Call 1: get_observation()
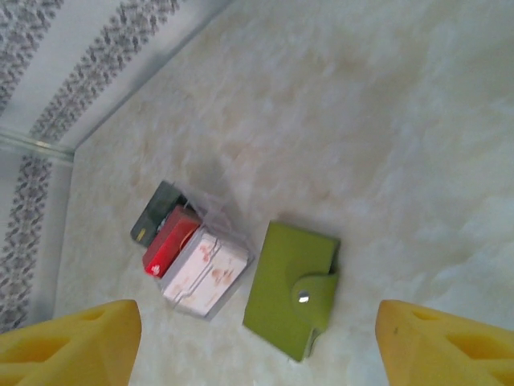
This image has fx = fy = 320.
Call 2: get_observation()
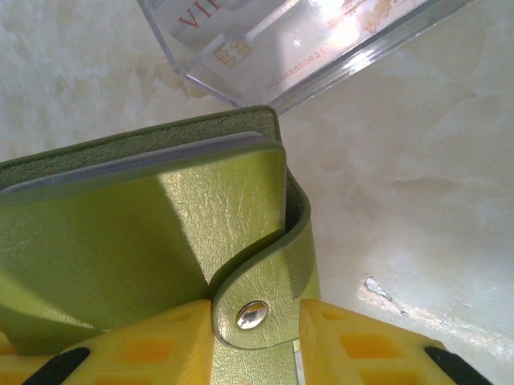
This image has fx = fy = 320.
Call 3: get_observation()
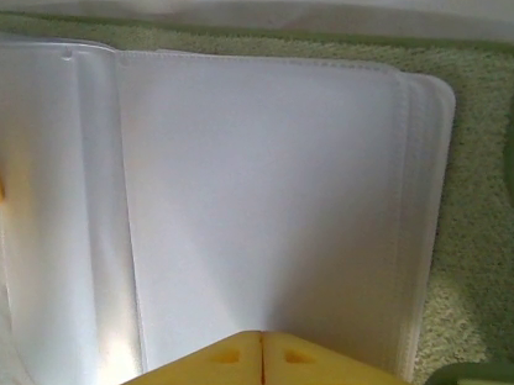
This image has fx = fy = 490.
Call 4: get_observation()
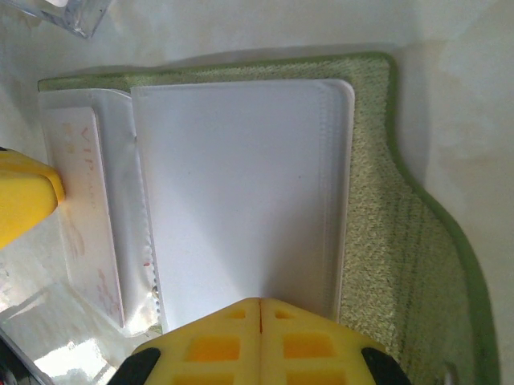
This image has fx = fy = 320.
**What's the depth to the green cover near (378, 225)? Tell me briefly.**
Close to 7.2cm.

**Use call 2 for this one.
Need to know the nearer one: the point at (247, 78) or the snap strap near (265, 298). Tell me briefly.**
The snap strap near (265, 298) is nearer.

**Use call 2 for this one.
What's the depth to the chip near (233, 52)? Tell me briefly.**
Looks like 10.9cm.

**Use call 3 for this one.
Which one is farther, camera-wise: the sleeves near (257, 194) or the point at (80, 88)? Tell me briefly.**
Farther: the point at (80, 88)

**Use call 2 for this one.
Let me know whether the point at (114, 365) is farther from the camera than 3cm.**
Yes

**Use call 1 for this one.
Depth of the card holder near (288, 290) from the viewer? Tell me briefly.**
The depth is 27.8cm.

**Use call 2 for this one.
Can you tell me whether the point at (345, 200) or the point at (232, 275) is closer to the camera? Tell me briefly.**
It's the point at (232, 275).

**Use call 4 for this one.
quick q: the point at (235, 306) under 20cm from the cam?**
Yes

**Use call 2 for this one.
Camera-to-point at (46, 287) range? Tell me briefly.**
6.7cm.

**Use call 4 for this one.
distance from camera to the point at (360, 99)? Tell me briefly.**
Depth: 6.8cm.

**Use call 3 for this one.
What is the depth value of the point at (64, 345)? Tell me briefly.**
Roughly 15.4cm from the viewpoint.

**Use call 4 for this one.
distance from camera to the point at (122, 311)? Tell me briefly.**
It's 12.3cm away.

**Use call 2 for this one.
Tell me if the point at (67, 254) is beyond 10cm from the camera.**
No

